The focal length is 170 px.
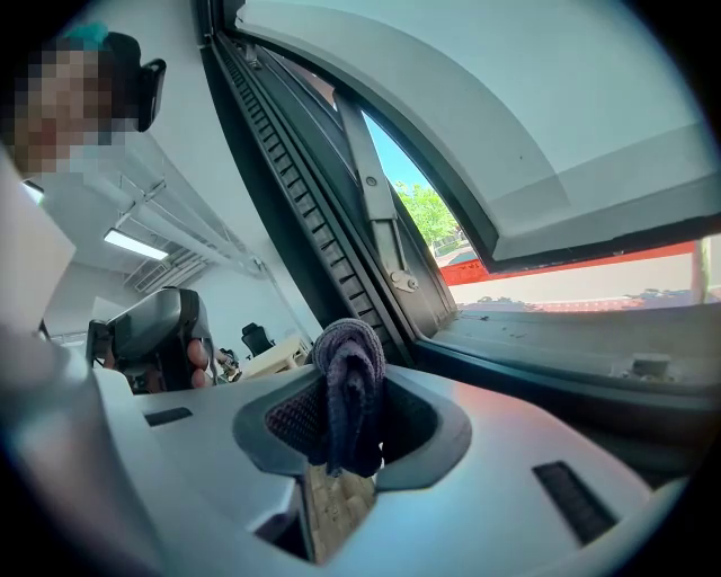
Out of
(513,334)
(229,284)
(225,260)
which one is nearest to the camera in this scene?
(513,334)

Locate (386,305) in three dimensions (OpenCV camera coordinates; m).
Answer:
(0.023, 0.018, 0.139)

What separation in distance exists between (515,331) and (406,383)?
0.396 feet

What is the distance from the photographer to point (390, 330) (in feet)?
0.45

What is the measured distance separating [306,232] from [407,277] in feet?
0.33

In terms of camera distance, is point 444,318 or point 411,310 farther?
point 444,318

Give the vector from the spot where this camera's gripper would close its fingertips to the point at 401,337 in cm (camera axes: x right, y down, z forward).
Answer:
(4.4, -0.6, 3.8)

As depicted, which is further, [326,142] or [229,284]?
[229,284]

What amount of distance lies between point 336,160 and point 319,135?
0.03m

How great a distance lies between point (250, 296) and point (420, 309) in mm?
3564

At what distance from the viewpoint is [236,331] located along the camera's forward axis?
9.373ft

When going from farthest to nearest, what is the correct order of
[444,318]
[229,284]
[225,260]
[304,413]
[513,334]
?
[229,284]
[225,260]
[444,318]
[513,334]
[304,413]

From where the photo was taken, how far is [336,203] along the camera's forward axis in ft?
0.40

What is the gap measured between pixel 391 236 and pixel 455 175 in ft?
0.35

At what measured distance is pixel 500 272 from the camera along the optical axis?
6.25 inches

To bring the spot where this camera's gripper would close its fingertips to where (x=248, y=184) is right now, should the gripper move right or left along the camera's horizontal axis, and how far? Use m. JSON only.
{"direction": "left", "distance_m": 0.101}

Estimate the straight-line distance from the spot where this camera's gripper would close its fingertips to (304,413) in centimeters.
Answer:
4.5

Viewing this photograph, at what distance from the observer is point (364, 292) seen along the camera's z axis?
0.436 feet

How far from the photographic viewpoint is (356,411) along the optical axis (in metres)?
0.07

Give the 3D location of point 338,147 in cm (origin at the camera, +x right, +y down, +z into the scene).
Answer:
(-2.5, -16.5, 17.1)

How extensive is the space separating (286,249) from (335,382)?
11.2 cm

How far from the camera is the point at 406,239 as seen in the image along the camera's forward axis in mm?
191

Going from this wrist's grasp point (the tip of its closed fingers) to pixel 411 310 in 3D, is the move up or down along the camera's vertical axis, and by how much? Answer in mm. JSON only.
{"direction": "up", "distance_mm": 27}

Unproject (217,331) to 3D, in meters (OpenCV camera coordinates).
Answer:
(-2.793, 0.940, 2.729)

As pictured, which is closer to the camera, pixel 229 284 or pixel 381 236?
pixel 381 236

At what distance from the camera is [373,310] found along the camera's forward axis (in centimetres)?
13.5

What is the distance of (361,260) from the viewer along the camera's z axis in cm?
13.1
